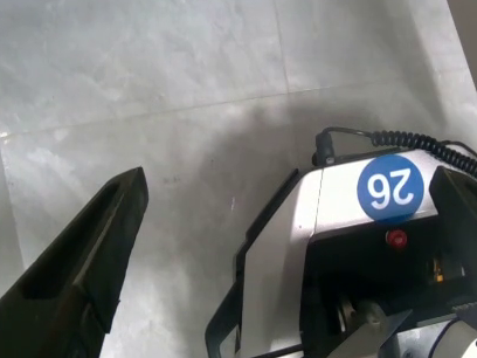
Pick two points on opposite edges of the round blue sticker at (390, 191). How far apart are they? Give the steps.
Real size ≈ 8.8 cm
Edge pixels: (390, 156), (390, 219)
Size in the image = 219 - 156 = 63 px
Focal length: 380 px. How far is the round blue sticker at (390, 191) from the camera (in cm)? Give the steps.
Depth = focal length · real size / size in the image = 380 · 8.8 / 63 = 53.1 cm
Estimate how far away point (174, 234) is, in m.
0.743
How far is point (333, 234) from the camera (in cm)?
53.0
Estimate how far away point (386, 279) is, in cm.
54.1
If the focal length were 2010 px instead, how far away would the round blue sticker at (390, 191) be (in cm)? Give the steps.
Depth = focal length · real size / size in the image = 2010 · 8.8 / 63 = 280.8 cm
